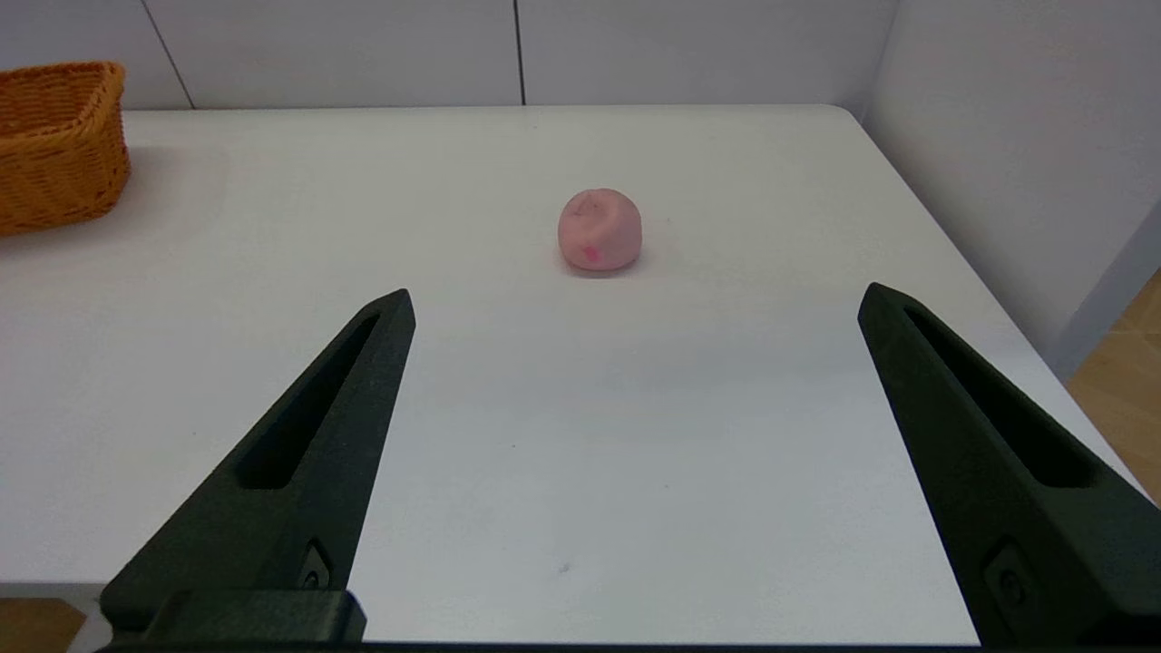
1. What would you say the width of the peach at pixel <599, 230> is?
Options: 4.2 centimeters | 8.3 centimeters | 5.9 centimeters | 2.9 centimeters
5.9 centimeters
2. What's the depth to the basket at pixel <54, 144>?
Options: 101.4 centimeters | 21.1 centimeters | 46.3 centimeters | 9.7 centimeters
46.3 centimeters
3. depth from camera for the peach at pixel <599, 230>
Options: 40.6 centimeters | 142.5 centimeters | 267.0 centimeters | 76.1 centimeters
40.6 centimeters
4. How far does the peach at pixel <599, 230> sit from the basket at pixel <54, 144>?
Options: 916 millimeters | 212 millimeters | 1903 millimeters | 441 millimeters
441 millimeters
